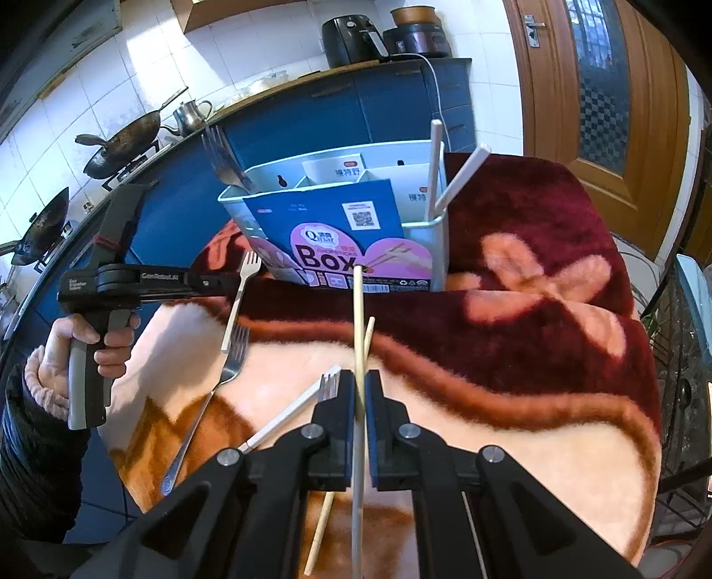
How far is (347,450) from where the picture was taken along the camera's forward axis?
75 mm

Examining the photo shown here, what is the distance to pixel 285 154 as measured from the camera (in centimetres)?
70.0

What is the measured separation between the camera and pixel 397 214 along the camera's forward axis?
16.1cm

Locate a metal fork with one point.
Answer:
(223,160)

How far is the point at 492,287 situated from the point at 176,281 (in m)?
0.271

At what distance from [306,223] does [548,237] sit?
230 mm

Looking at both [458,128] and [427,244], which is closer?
[427,244]

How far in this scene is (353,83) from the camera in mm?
680

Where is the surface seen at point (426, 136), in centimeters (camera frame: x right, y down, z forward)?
(30.4, -75.5, 99.8)

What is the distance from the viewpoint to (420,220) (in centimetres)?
22.9

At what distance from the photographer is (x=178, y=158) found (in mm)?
510

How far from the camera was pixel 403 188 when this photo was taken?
208 millimetres

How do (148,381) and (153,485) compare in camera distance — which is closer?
(153,485)

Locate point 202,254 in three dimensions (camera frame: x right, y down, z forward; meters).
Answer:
(-0.255, -0.091, 0.395)

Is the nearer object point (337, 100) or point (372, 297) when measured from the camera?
point (372, 297)

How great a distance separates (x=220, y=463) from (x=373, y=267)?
0.574 feet

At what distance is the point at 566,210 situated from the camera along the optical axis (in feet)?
0.775

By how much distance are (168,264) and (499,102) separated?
158.3 centimetres

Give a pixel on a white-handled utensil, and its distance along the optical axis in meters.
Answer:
[285,418], 0.177 meters
